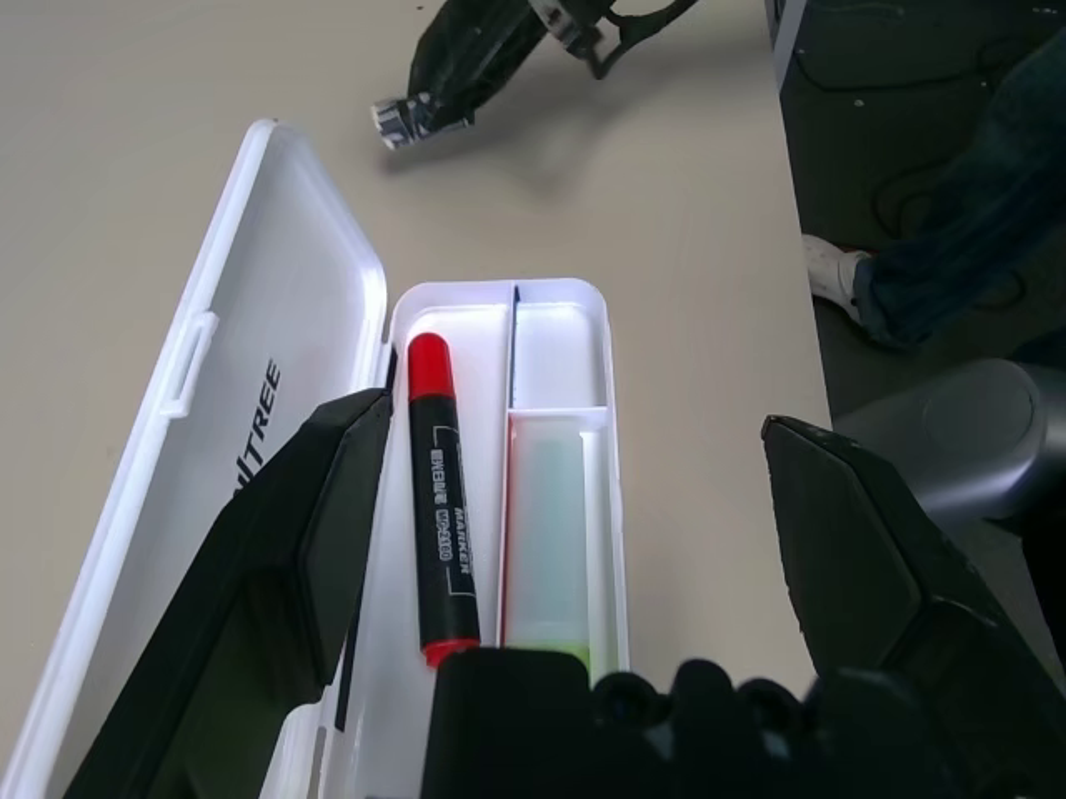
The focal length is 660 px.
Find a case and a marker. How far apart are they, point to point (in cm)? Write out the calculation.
Case: pixel (275, 337), depth ≈ 20.0 cm
Marker: pixel (450, 628), depth ≈ 19.7 cm
Offset across the image ≈ 10.3 cm
Depth offset = 20.0 - 19.7 = 0.3 cm
Distance = sqrt(offset across the image^2 + depth offset^2) = sqrt(10.3^2 + 0.3^2) = 10.3 cm
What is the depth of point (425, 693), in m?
0.196
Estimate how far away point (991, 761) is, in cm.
6.7
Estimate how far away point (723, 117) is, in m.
0.331
